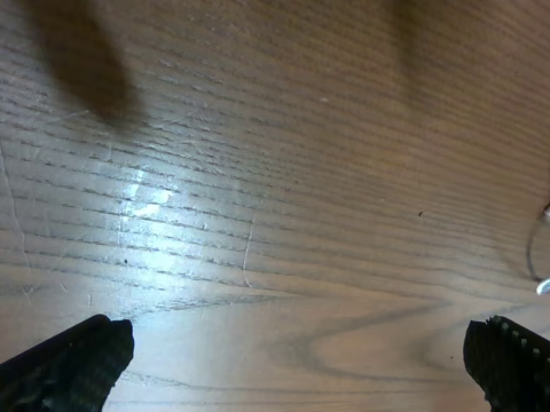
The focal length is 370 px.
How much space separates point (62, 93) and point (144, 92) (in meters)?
0.024

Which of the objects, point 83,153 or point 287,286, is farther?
point 287,286

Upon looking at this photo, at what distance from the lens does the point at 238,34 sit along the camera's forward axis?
0.396 feet

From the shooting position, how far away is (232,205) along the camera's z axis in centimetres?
15.3

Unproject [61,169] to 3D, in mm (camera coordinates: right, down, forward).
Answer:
(-71, -12, 129)

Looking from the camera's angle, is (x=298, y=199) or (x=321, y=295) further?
(x=321, y=295)

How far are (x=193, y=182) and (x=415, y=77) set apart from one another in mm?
96

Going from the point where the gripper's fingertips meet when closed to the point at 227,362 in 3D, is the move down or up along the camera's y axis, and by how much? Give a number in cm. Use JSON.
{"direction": "down", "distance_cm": 5.0}

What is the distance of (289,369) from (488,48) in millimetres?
195

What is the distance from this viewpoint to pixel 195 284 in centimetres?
16.9

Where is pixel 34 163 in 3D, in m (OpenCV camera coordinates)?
(-0.078, -0.014, 0.126)

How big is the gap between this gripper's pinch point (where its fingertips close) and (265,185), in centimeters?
7.2

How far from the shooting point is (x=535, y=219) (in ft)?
0.693

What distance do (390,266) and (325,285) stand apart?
0.037 m

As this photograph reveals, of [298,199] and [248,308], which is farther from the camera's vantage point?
[248,308]

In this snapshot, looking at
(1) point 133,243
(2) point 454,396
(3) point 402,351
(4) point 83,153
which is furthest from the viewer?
(2) point 454,396

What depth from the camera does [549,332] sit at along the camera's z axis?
0.294 metres

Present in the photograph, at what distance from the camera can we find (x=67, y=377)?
0.260 feet

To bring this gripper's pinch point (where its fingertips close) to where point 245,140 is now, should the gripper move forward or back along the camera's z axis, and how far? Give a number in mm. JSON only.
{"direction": "forward", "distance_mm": 45}

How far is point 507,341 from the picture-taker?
0.267 feet

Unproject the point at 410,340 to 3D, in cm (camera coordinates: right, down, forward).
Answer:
(9.1, 9.0, 24.2)

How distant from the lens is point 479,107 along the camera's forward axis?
159 millimetres

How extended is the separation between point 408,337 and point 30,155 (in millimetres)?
226

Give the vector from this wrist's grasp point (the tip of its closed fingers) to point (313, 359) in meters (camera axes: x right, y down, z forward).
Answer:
(0.018, 0.059, 0.127)

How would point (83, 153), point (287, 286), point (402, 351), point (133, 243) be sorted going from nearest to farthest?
point (83, 153) < point (133, 243) < point (287, 286) < point (402, 351)

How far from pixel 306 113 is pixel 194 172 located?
0.048 meters

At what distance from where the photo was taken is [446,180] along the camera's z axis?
17.6 cm
